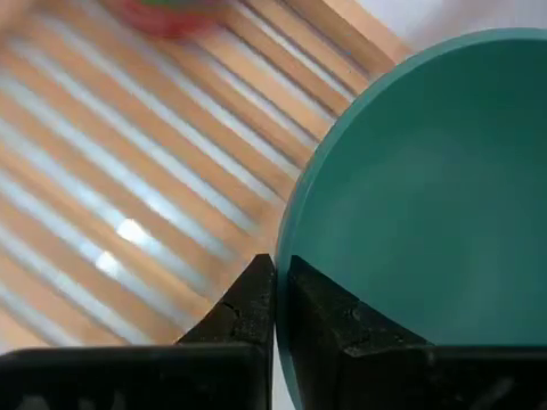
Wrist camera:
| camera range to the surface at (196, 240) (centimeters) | 25.1 |
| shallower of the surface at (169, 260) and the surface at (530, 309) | surface at (530, 309) |
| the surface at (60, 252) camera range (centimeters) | 22.7 |
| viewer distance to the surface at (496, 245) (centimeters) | 14.6 |
